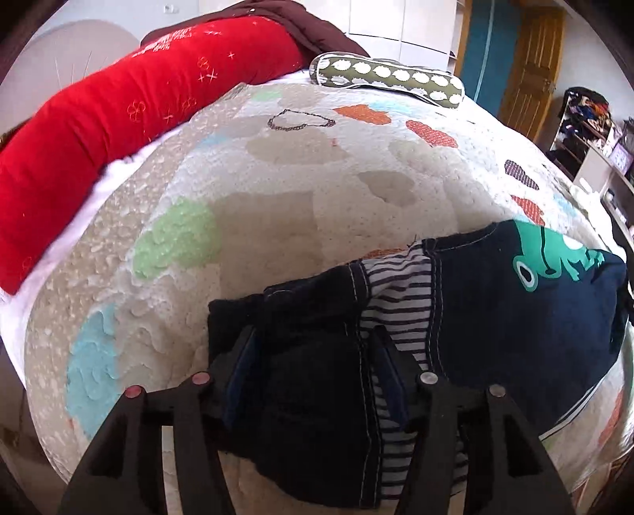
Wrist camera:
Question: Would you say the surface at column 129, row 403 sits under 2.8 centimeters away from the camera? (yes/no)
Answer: no

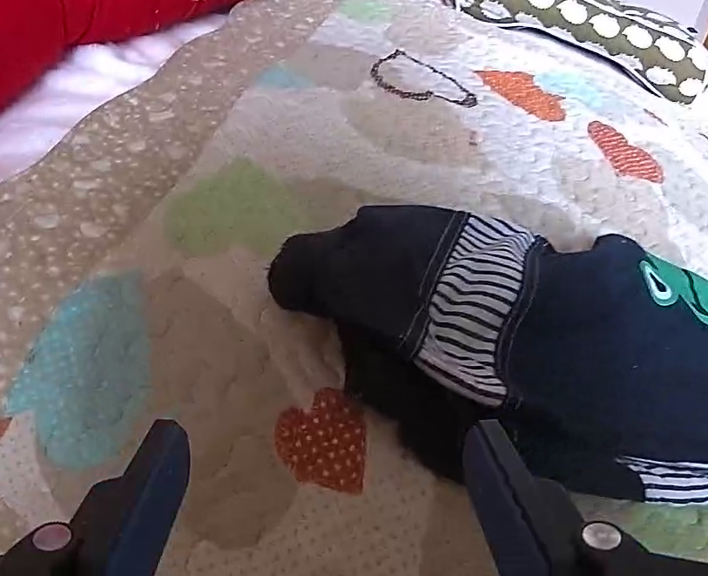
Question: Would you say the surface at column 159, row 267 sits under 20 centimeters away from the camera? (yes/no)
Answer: no

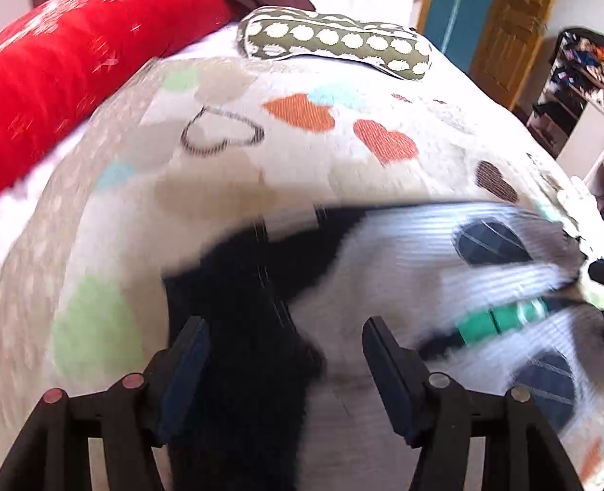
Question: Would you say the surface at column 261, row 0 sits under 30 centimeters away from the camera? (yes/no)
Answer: no

